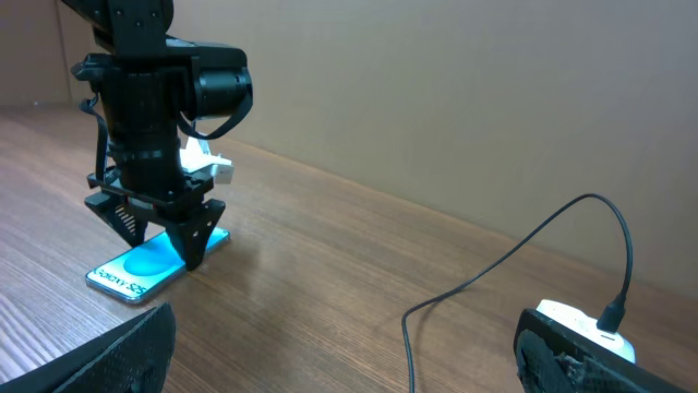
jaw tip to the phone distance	13.1 inches
